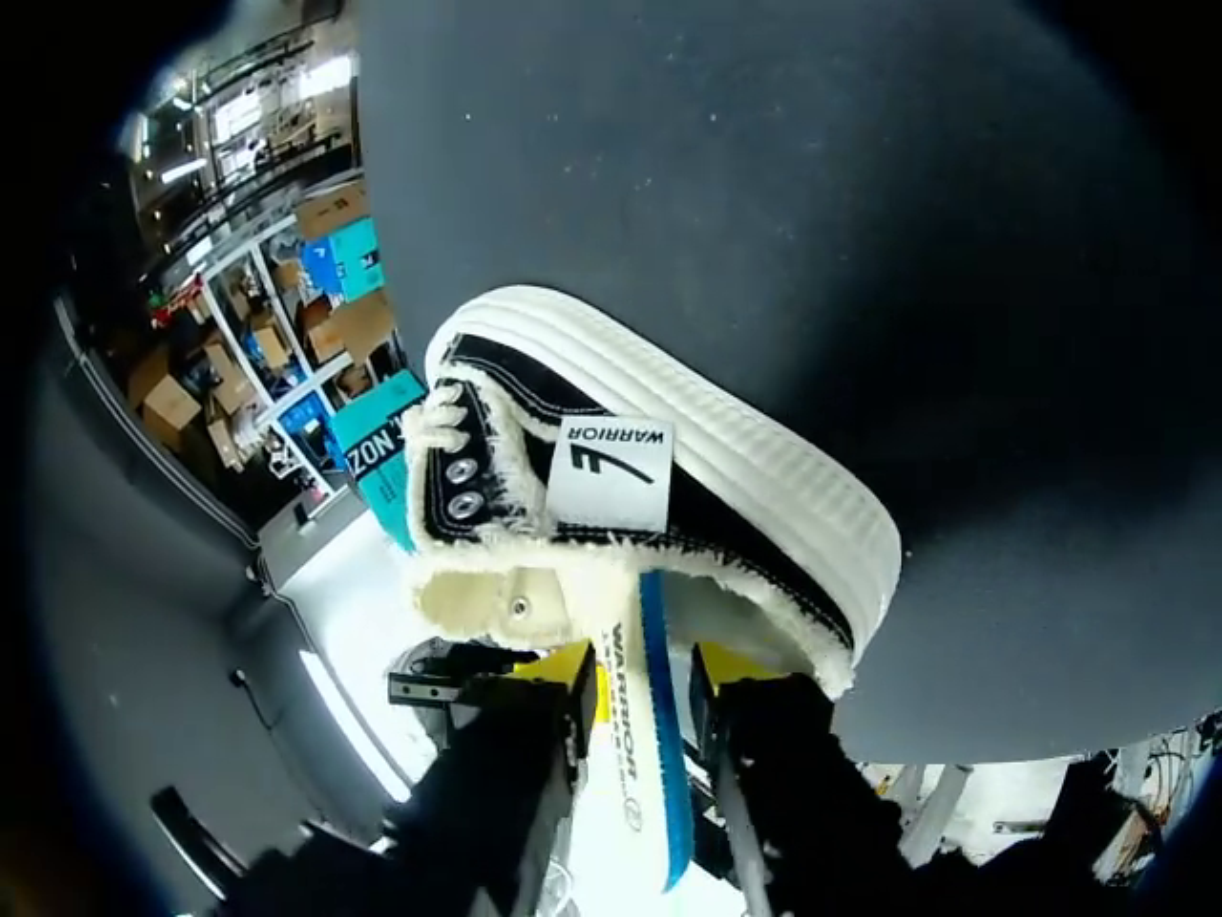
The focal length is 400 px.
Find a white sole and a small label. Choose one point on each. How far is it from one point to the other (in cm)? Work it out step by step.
White sole: pixel (770, 476), depth ≈ 11.4 cm
Small label: pixel (608, 482), depth ≈ 11.5 cm
Difference across the image ≈ 4.8 cm
Depth difference = 11.5 − 11.4 = 0.1 cm
Distance = √(difference across the image² + depth difference²) = √(4.8² + 0.1²) = 4.8 cm
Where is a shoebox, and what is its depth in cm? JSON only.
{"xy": [367, 428], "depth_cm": 43.7}
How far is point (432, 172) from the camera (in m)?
0.17
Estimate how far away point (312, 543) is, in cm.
273.1
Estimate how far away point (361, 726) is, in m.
2.20
